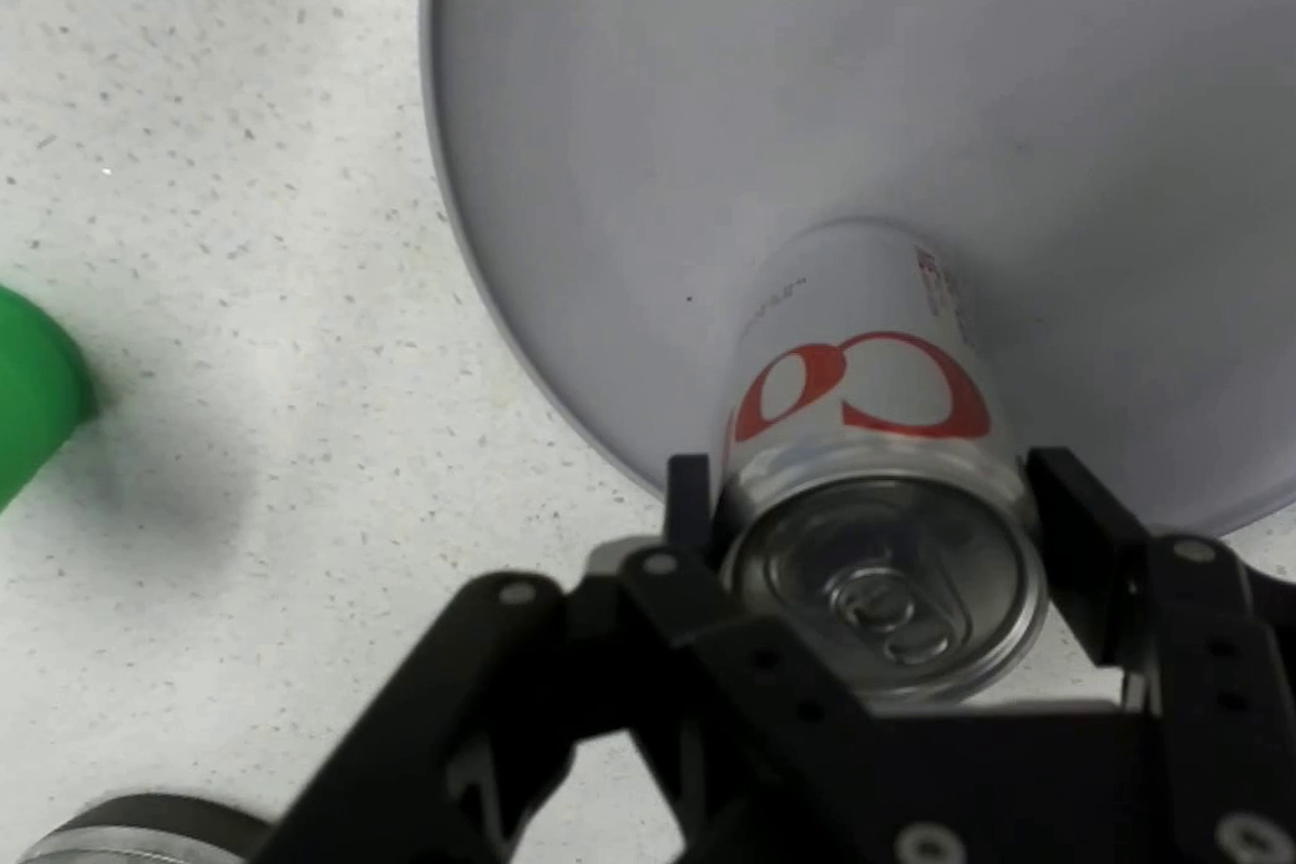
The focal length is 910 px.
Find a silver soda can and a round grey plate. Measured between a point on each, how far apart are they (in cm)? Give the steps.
Silver soda can: pixel (875, 504), depth ≈ 14.5 cm
Round grey plate: pixel (1179, 148), depth ≈ 21.2 cm
Gap across the image ≈ 11.3 cm
Depth gap = 21.2 - 14.5 = 6.7 cm
Straight-line distance = √(gap across the image² + depth gap²) = √(11.3² + 6.7²) = 13.1 cm
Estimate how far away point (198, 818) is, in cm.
36.0
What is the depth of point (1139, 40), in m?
0.201
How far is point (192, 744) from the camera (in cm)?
35.2
